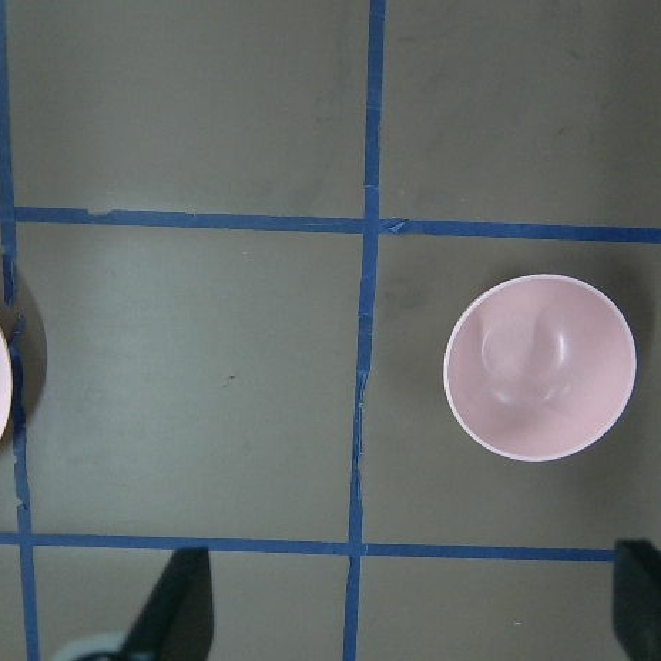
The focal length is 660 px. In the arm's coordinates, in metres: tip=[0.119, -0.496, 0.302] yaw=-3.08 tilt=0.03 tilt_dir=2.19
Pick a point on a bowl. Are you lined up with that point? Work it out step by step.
Bowl: pixel (542, 361)
Where the gripper would land: (373, 349)
Offset right in the image: about 0.118 m
Offset up in the image: about -0.011 m
Image right, in the arm's axes = (cos(yaw), sin(yaw)) = (cos(-3.08), sin(-3.08)) = (-0.998, -0.062)
Image up, in the arm's axes = (-sin(yaw), cos(yaw)) = (0.062, -0.998)
Move = offset right * image right + offset up * image up = 0.118 * (-0.998, -0.062) + (-0.011) * (0.062, -0.998) = (-0.118, 0.004) m
Goal = tip + move = (0.119, -0.496) + (-0.118, 0.004) = (0.001, -0.492) m
Length of the move = sqrt((-0.118)^2 + 0.004^2) = 0.118 m
Lined up (within 0.02 m)? 0.118 >= 0.02, so no
